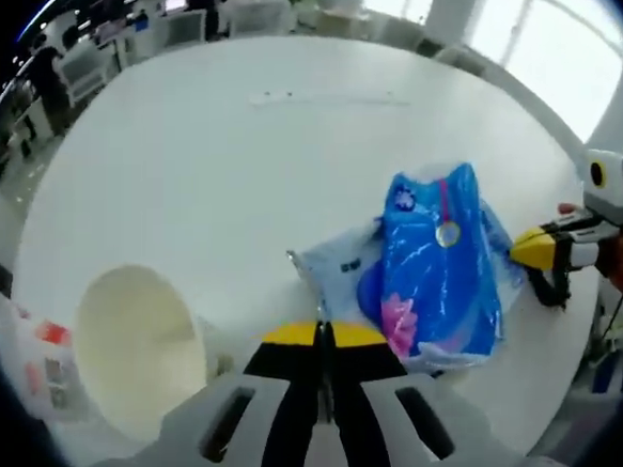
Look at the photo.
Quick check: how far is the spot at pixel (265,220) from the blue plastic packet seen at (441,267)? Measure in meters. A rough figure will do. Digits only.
0.14
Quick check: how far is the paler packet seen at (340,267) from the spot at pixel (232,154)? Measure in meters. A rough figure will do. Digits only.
0.16
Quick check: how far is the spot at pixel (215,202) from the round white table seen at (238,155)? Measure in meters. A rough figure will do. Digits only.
0.06
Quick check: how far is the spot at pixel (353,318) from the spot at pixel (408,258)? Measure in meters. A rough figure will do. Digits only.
0.05
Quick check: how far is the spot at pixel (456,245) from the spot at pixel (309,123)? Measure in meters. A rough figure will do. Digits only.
0.22
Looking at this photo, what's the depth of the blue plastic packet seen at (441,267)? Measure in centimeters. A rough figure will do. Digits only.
14
